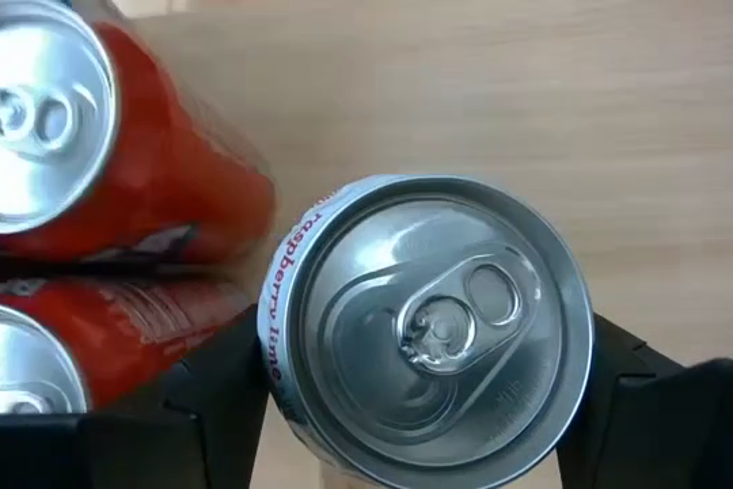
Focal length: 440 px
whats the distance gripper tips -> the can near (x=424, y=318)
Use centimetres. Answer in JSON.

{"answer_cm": 3.0}

